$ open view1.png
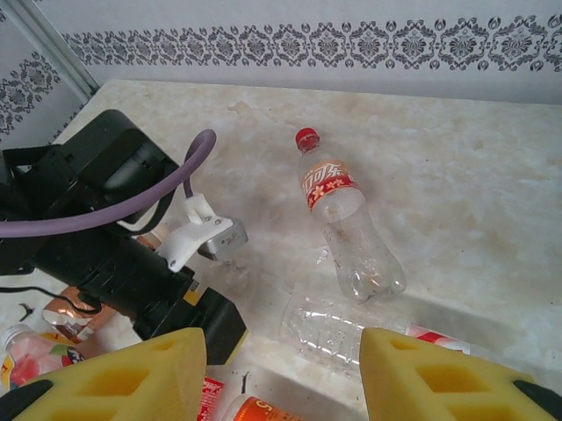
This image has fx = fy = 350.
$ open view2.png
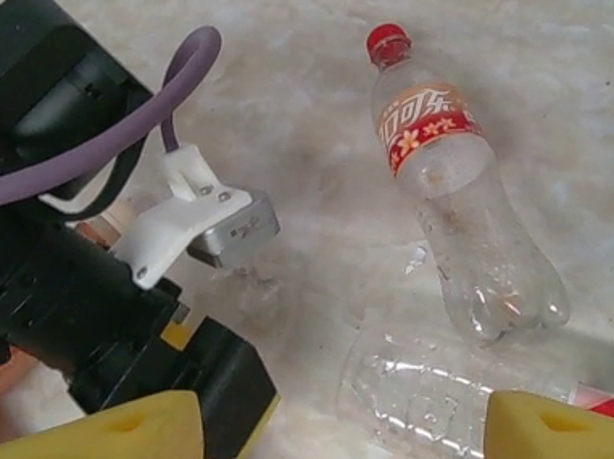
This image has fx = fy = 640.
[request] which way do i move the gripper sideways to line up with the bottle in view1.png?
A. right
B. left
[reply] A. right
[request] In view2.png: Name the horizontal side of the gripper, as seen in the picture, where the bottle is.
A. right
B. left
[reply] A. right
